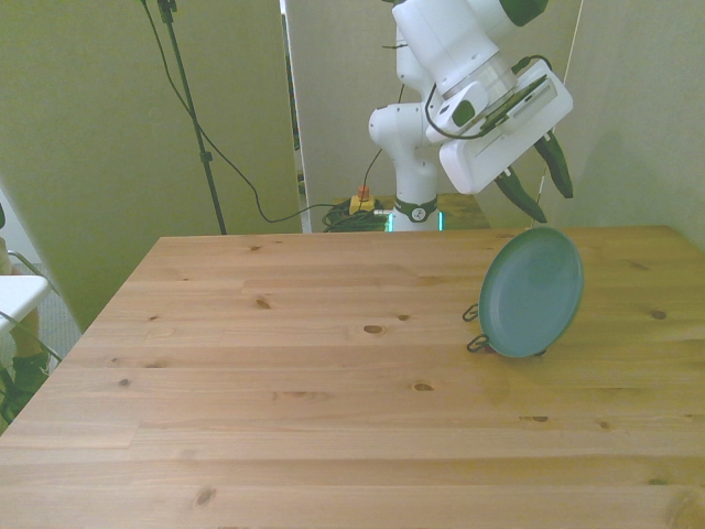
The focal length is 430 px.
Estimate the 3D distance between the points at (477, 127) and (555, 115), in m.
0.123
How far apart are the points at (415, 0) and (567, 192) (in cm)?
32.3
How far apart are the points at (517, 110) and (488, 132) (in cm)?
5.0
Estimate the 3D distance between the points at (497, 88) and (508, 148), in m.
0.077
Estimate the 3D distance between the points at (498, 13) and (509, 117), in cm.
12.8
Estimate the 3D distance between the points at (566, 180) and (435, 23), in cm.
27.2
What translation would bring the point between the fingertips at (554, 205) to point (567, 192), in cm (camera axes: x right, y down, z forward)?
1.8, -1.8, -0.2
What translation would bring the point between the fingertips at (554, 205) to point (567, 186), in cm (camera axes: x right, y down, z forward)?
1.4, -2.4, -1.0
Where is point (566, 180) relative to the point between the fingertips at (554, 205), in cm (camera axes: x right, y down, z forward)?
1.1, -3.3, -1.2
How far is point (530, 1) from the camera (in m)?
0.529
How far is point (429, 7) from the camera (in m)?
0.498
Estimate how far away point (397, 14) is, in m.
0.524
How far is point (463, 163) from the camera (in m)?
0.541
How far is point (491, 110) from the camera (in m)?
0.542
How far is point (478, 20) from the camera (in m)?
0.516
